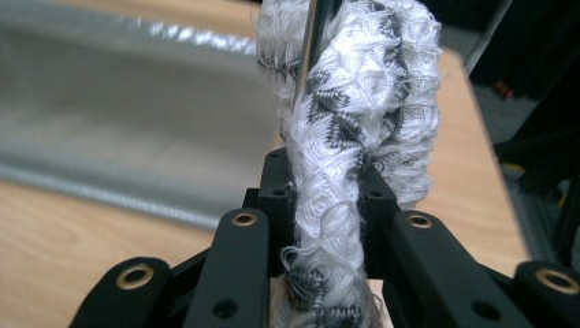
how much deeper in the frame is the spot at (66, 140) than the spot at (387, 163)
Answer in cm. Format: JSON

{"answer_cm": 11.8}

i need the depth for the fluffy white cloth @ (354, 123)
Answer in cm. Format: JSON

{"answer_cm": 8.1}

Distance of the spot at (387, 163) relative to the fluffy white cloth @ (354, 123)? Answer in cm. Format: JSON

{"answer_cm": 3.4}

Which is at a greater distance from the camera, the spot at (331, 235) or the spot at (155, 88)? Format: JSON

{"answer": "spot at (155, 88)"}

